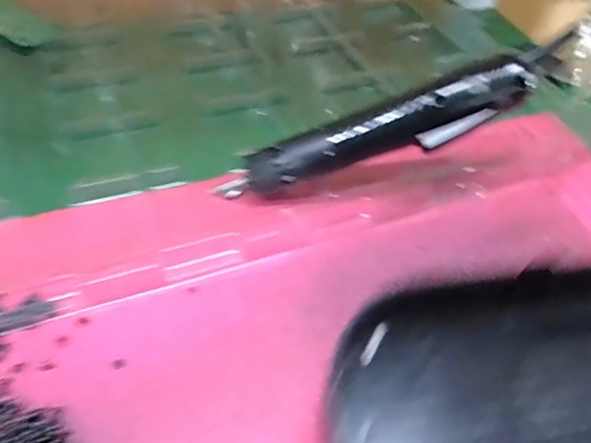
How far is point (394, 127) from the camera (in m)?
0.340
